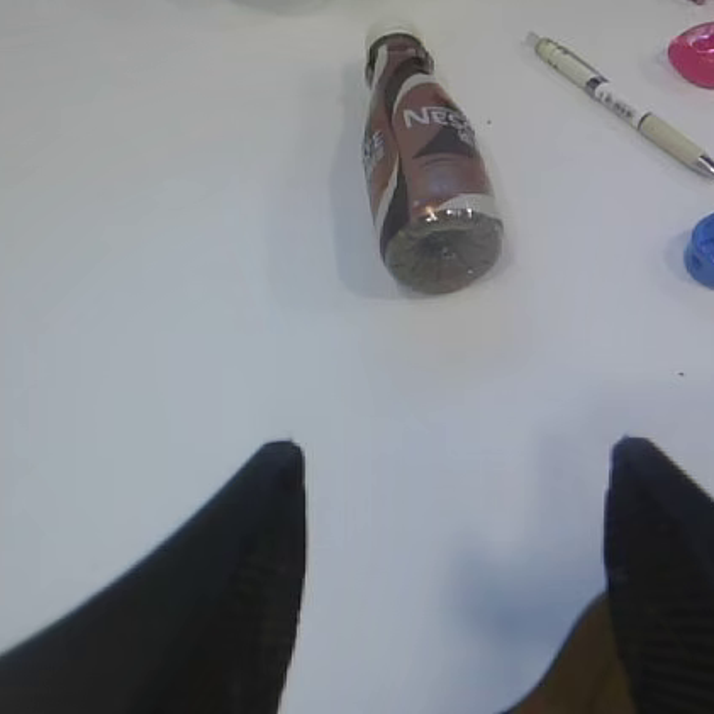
Can the hand, opened 10 cm, get around the coffee? Answer yes or no. Yes.
What distance is the coffee from the camera at? 36.9 cm.
